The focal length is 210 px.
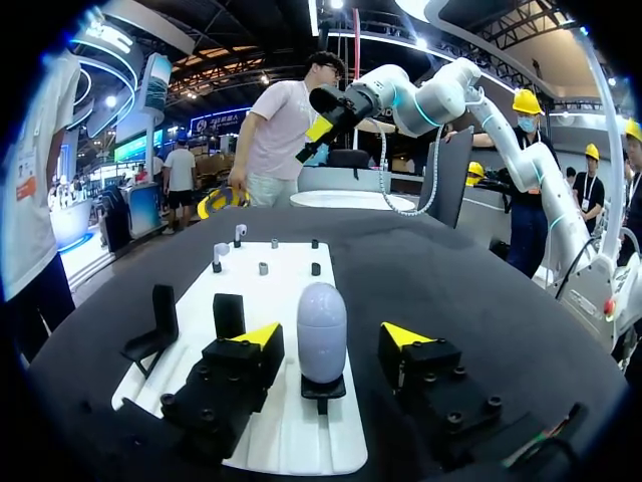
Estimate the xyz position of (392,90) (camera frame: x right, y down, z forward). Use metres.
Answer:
(0.140, -0.350, 0.368)

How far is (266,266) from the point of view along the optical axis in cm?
22.6

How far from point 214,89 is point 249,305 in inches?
267.76

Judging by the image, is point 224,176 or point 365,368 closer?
point 365,368

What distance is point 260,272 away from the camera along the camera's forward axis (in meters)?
0.224

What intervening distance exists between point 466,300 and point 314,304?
19.3 centimetres

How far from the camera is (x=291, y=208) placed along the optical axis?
0.635m

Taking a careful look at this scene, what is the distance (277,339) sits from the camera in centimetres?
9.8

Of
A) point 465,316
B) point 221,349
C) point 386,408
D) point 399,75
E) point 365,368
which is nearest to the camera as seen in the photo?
point 221,349

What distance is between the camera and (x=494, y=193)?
1.460 meters

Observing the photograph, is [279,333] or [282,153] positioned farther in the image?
[282,153]

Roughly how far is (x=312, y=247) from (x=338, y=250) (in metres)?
0.041

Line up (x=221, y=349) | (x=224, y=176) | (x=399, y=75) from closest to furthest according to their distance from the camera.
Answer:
(x=221, y=349) → (x=399, y=75) → (x=224, y=176)

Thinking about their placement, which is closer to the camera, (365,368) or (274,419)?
(274,419)

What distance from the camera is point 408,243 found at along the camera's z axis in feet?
1.211

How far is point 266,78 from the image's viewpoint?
4210 millimetres

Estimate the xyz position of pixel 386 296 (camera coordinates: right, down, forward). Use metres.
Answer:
(0.056, 0.051, 0.204)

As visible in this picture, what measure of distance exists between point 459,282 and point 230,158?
3659 mm

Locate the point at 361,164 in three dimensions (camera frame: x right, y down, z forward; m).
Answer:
(0.209, -0.552, 1.347)

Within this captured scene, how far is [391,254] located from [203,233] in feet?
1.197

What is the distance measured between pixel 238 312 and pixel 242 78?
21.666ft

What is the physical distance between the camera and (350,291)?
8.39 inches

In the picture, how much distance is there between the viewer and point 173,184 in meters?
2.068
